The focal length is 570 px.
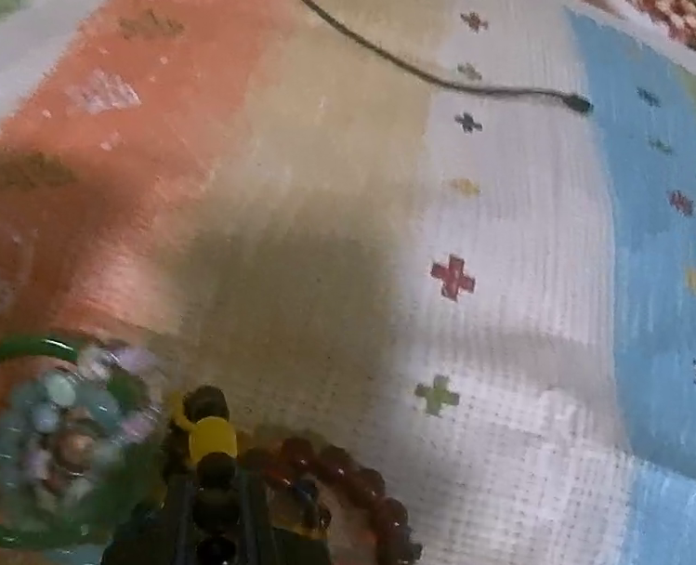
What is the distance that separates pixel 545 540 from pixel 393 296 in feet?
0.353

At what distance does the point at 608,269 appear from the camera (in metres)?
0.259

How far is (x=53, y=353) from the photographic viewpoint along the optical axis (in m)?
0.187

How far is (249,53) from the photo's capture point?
300 mm

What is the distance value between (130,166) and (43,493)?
0.483ft

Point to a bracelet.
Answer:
(213, 444)

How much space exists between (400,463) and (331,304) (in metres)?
0.064

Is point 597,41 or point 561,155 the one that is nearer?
point 561,155

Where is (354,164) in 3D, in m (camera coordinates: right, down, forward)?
(0.004, -0.055, 0.263)

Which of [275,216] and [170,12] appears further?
[170,12]

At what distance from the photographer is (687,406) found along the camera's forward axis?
0.224 metres

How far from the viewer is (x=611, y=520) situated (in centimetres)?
18.3

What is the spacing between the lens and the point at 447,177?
0.884ft

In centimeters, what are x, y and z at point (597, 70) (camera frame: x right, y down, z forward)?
(18.9, -15.7, 37.2)

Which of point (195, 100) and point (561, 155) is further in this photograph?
point (561, 155)

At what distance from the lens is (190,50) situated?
29.5 cm

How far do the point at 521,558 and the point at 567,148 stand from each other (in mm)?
223

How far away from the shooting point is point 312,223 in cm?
23.8
